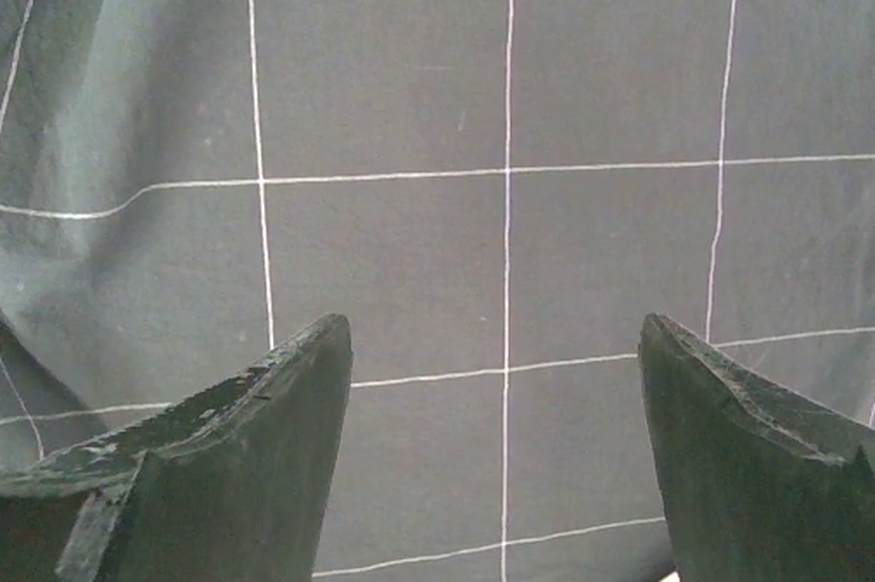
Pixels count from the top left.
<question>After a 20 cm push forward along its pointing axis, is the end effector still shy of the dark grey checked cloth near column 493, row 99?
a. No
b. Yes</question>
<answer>a.</answer>
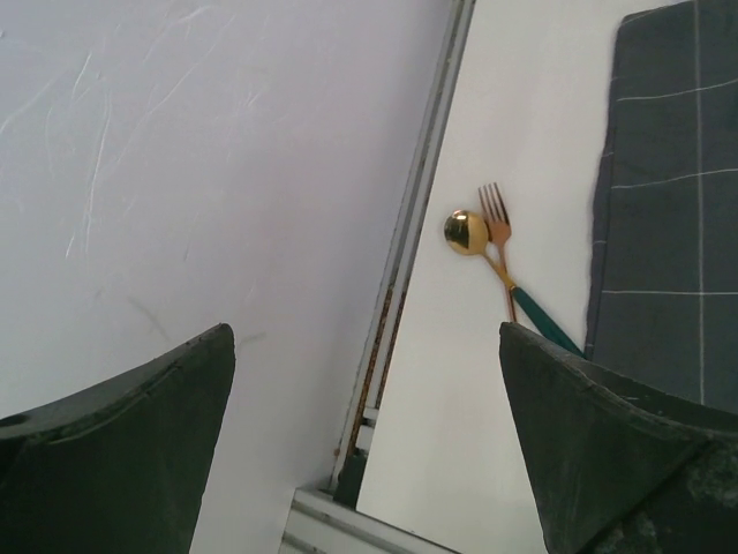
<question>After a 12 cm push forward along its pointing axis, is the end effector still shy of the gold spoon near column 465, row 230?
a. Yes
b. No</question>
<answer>a.</answer>
